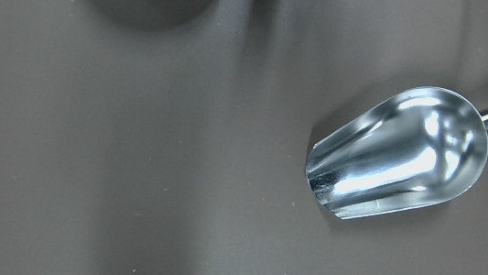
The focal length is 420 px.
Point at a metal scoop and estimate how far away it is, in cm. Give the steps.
Position in the image: (414, 152)
Opposite edges: (418, 88), (441, 202)
Size in pixels = √((441 - 418)² + (202 - 88)²) = 116 px
Physical size ≈ 9.6 cm
Depth = focal length × physical size / size in pixels = 420 × 9.6 / 116 = 34.8 cm
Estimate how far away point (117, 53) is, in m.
0.377
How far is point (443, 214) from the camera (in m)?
0.387
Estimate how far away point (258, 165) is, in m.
0.380
